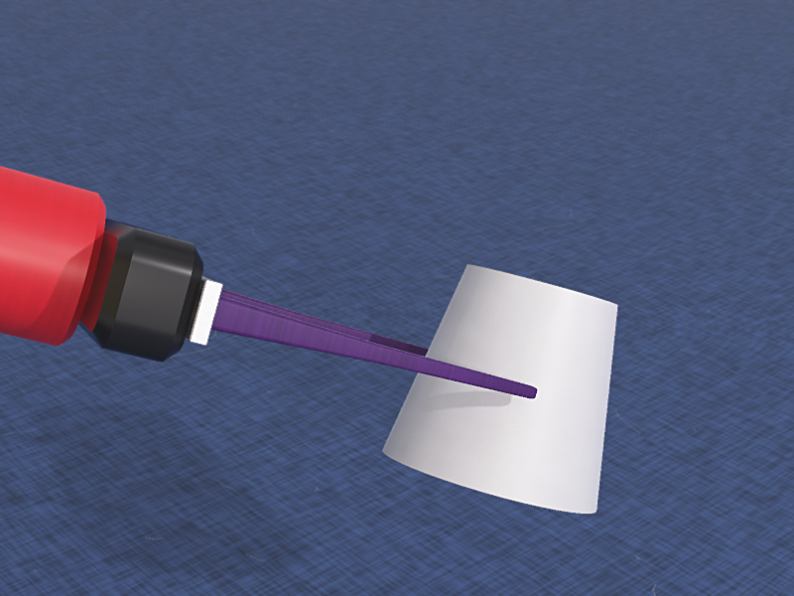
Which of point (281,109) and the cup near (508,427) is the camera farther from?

Point (281,109)

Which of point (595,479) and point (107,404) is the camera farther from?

Point (107,404)

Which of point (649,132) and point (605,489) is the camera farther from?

Point (649,132)

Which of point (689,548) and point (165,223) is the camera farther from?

Point (165,223)

